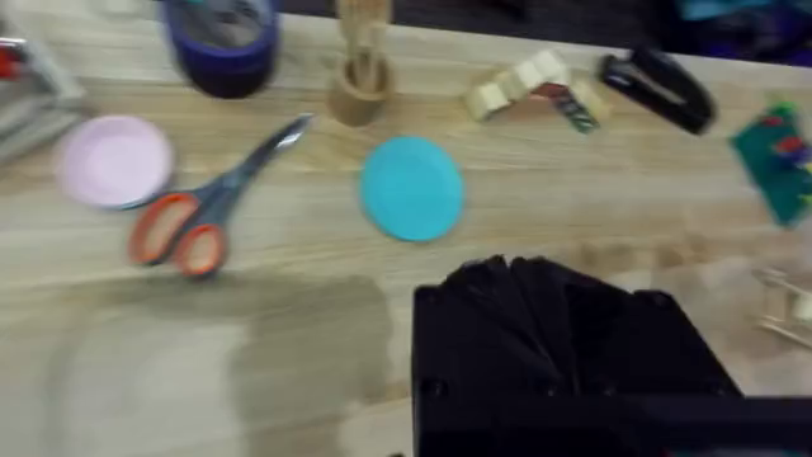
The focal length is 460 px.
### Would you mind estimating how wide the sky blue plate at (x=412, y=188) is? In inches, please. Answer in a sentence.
To fit around the sky blue plate at (x=412, y=188), the fingers should spread 4.5 in.

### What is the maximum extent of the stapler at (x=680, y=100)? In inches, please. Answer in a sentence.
The longest measurement of the stapler at (x=680, y=100) is around 6.4 in.

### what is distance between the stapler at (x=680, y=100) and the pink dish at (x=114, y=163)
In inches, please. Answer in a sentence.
The distance separating the stapler at (x=680, y=100) and the pink dish at (x=114, y=163) is roughly 26.7 in.

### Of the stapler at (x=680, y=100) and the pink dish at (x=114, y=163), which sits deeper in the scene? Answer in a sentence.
Comparing the pink dish at (x=114, y=163) and the stapler at (x=680, y=100), the more distant object is the stapler.

